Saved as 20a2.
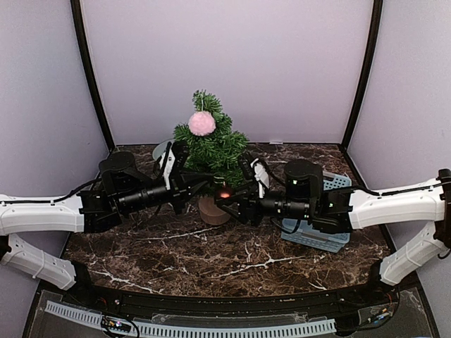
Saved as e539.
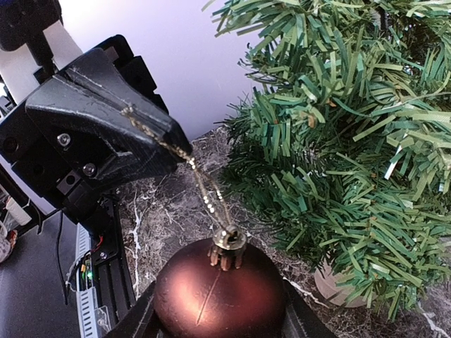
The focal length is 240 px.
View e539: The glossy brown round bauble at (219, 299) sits 6.4 centimeters from the camera.
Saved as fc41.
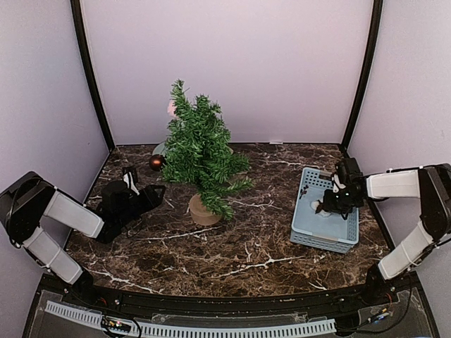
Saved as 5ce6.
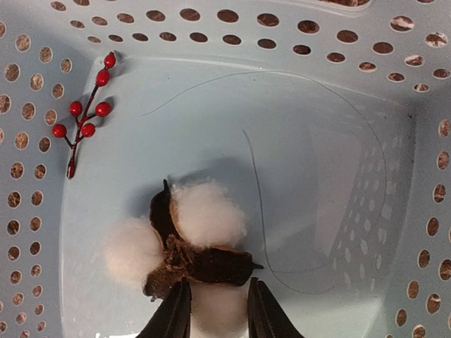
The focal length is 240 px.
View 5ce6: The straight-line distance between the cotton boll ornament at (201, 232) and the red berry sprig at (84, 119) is 8.7 centimeters.
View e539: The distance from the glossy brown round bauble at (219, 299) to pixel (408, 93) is 10.2 centimeters.
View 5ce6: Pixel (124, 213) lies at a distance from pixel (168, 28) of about 9.3 centimeters.
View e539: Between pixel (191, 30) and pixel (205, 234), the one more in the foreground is pixel (205, 234).
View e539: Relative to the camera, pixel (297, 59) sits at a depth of 8.3 centimeters.
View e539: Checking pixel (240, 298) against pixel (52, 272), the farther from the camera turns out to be pixel (52, 272).
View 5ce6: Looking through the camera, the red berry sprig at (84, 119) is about 11.6 centimeters away.
